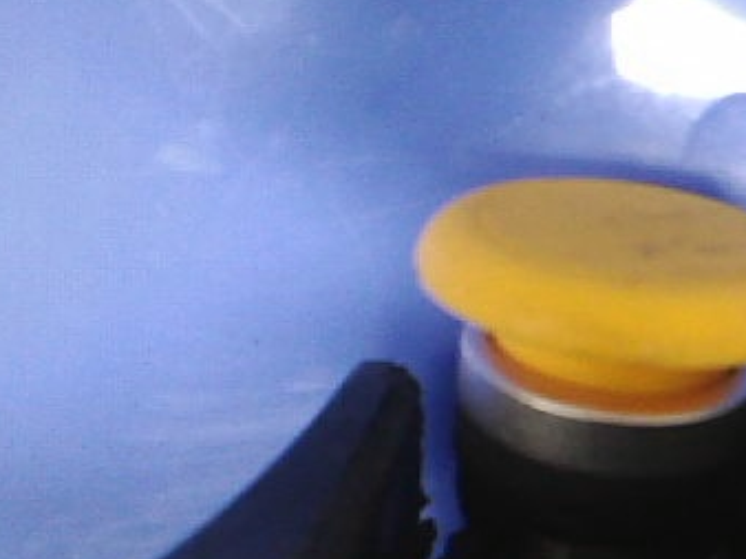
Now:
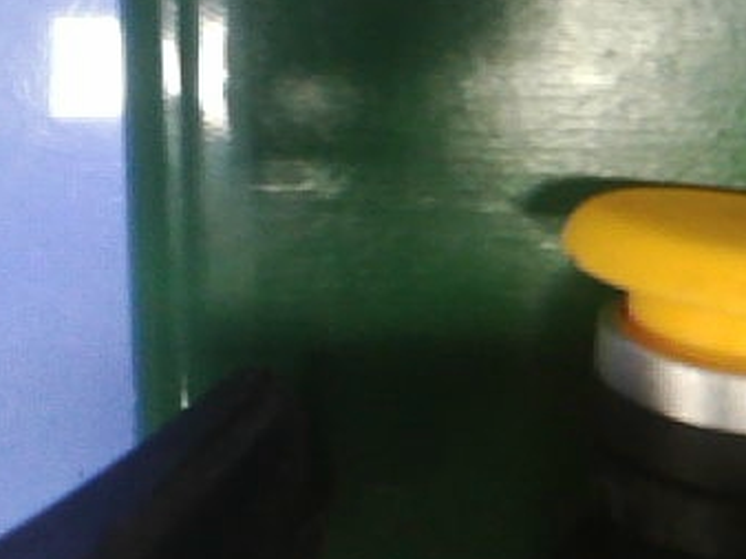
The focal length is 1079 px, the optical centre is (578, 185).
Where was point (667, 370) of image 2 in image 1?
moved
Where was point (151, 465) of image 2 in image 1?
on the gripper
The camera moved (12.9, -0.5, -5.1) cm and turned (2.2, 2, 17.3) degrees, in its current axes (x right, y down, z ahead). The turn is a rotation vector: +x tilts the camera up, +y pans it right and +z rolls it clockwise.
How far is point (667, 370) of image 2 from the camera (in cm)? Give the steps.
In image 1: it moved, so can't triangulate
Depth ~ 10.6 cm
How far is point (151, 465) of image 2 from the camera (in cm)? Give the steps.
In image 1: it moves with the camera, so can't triangulate
Depth ~ 9.1 cm
